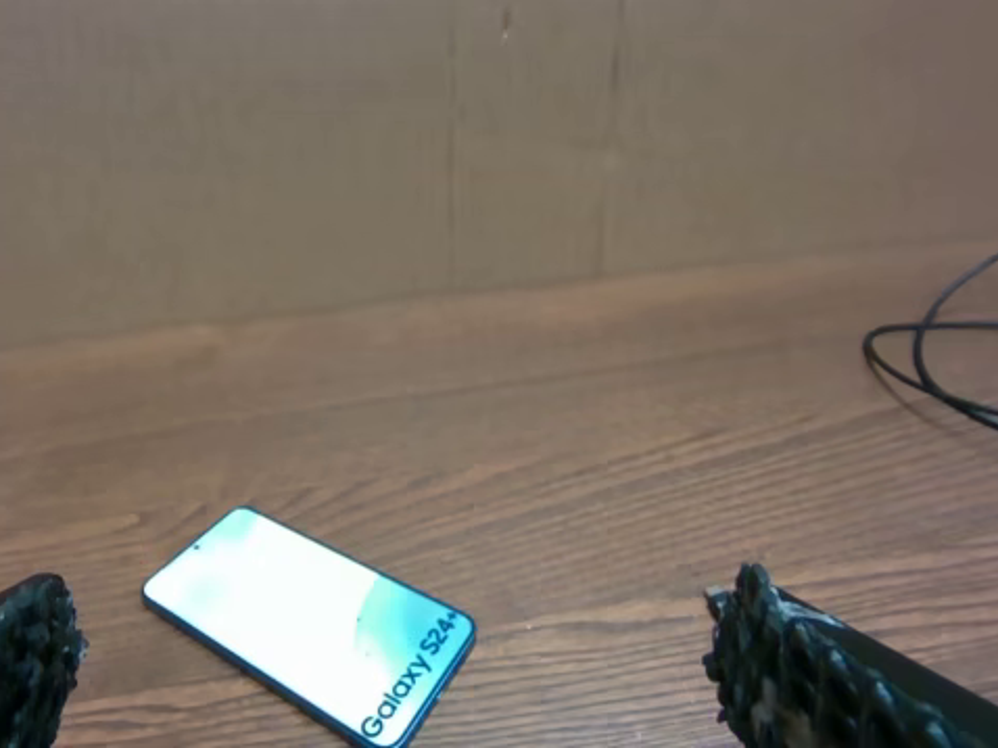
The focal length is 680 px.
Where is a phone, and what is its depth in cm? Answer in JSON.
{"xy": [345, 640], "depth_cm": 30.7}
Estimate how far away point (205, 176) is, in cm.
56.7
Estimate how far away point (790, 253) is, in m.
0.694
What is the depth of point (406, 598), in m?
0.325
